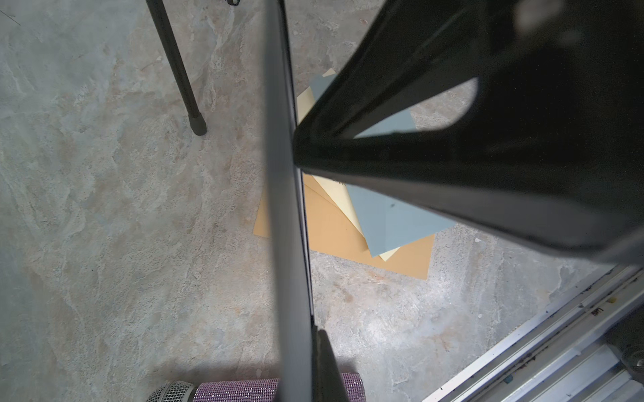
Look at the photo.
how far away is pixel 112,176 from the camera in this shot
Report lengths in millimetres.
286 millimetres or so.

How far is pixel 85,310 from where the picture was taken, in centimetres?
It's about 27.2 centimetres away.

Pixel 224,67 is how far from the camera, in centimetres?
Around 29.4 centimetres.

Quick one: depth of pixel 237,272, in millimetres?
Approximately 272 millimetres.

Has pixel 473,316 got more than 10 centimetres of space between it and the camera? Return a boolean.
True

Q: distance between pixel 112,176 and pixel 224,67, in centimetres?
Approximately 19.3 centimetres.

